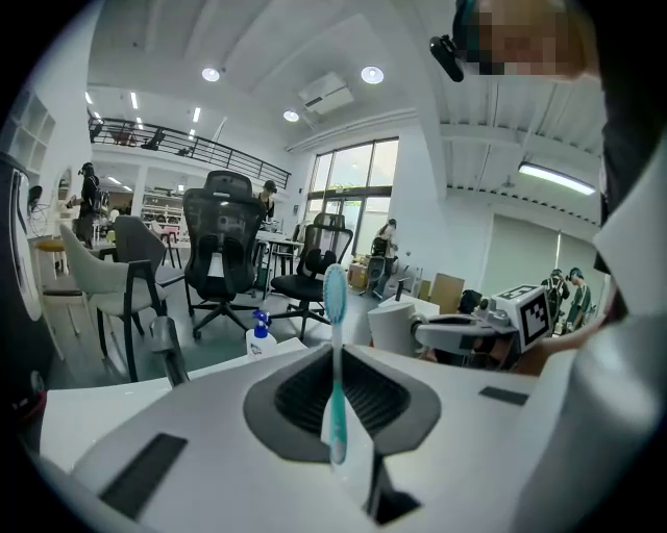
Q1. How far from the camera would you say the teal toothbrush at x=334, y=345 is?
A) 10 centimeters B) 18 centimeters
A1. A

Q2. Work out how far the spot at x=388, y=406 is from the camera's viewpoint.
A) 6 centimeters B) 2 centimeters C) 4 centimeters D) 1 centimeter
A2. A

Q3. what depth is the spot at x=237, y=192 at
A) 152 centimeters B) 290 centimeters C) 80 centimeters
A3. C

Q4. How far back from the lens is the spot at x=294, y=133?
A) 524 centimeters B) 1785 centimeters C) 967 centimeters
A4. A

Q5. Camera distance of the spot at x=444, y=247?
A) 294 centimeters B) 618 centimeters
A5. A

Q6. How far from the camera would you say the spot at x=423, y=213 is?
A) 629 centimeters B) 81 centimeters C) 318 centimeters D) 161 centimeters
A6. C

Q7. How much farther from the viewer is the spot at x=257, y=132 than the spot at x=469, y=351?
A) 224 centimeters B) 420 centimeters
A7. B

